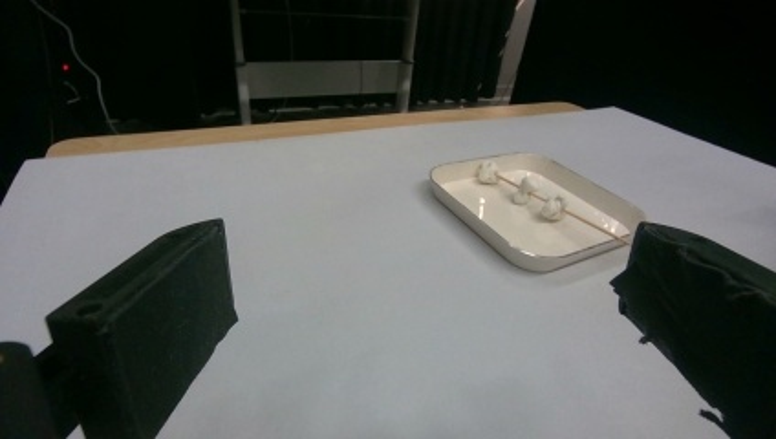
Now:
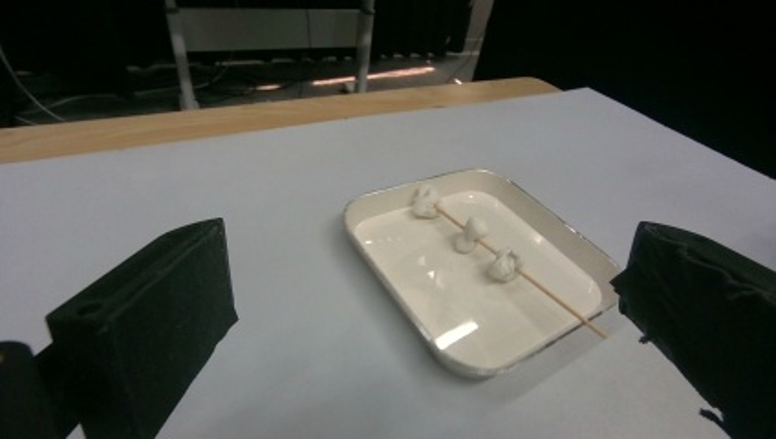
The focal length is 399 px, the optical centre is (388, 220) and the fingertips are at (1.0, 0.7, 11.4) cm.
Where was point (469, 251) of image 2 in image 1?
[524, 203]
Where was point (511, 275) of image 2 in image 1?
[558, 213]
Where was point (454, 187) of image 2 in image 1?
[508, 167]
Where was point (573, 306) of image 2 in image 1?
[608, 230]
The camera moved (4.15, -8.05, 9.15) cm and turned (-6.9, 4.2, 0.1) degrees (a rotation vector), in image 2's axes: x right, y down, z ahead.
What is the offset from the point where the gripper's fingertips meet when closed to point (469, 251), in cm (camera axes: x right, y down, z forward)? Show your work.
Match in image 1: (524, 203)
Lens distortion: small
Corrected for the turn = (524, 203) rotated by (6.9, -4.2, -0.1) degrees = (493, 155)
Disparity in y = 155 - 251 = -96 px
Pixels from centre = 155 - 220 = -65 px
Depth = (focal length * move down - pixels from centre * move ahead) / disparity = (399 * (-8.05) - (-65) * 9.15) / (-96) = (-3211.95 - (-594.75)) / (-96) = -2617.2 / (-96) = 27.3 cm
Right of the camera = (x - centre x) * depth / focal length = (469 - 388) * 27.3 / 399 = 5.5 cm
Down from the camera = (y - centre y) * depth / focal length = (251 - 220) * 27.3 / 399 = 2.1 cm
From the fingertips = (right, down, depth) - fingertips = (5.5, 2.1, 27.3) - (1.0, 0.7, 11.4) = (4.5, 1.4, 15.9) cm
Would the fingertips close on that exact spot? no
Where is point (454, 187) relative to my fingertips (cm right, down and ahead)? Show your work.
Match in image 1: (508, 167)
Lens distortion: small
Corrected for the turn = (508, 167) rotated by (6.9, -4.2, -0.1) degrees = (479, 118)
Disparity in y = 118 - 187 = -69 px
Pixels from centre = 118 - 220 = -102 px
Depth = (focal length * move down - pixels from centre * move ahead) / disparity = (399 * (-8.05) - (-102) * 9.15) / (-69) = (-3211.95 - (-933.3)) / (-69) = -2278.65 / (-69) = 33.0 cm
Right of the camera = (x - centre x) * depth / focal length = (454 - 388) * 33.0 / 399 = 5.5 cm
Down from the camera = (y - centre y) * depth / focal length = (187 - 220) * 33.0 / 399 = -2.7 cm
From the fingertips = (right, down, depth) - fingertips = (5.5, -2.7, 33.0) - (1.0, 0.7, 11.4) = (4.5, -3.4, 21.6) cm
Would the fingertips close on that exact spot? no
